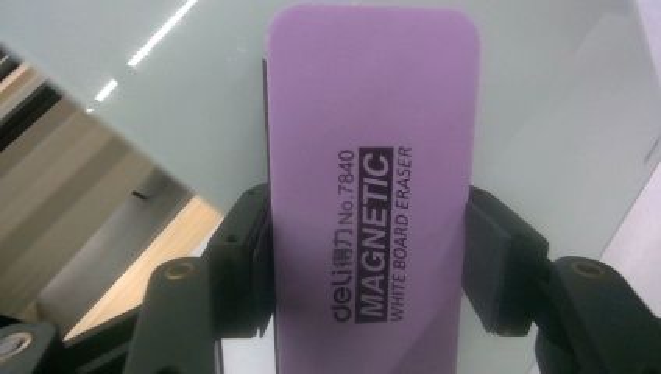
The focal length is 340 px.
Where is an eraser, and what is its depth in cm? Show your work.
Position in the image: (373, 66)
Edges: (272, 189), (468, 189)
Apparent size = 468 − 272 = 196 px
True size ≈ 4.8 cm
Distance from the camera = focal length × true size ÷ apparent size = 340 × 4.8 ÷ 196 = 8.3 cm
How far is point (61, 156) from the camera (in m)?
1.067
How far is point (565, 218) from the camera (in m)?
0.182
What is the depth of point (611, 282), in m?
0.062
